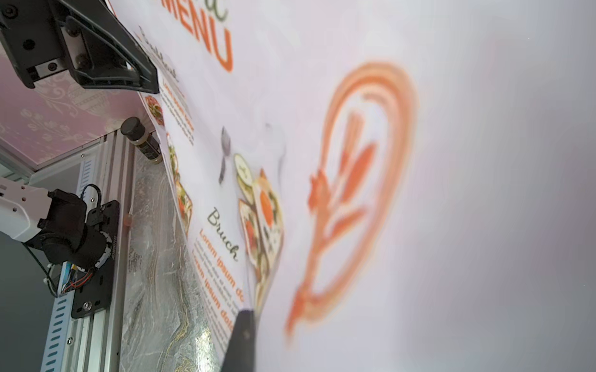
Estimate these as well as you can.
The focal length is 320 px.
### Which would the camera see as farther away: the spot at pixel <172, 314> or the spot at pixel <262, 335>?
spot at pixel <172, 314>

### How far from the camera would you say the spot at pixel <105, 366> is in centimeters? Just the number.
47.7

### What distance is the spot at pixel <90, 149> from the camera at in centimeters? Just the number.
73.2

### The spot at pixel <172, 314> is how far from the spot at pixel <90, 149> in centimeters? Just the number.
48.3

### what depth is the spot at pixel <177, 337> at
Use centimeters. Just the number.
47.5

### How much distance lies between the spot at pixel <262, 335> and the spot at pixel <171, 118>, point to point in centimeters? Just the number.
11.6

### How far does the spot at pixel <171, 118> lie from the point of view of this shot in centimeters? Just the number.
15.9

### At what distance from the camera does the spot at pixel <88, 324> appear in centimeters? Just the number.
51.4

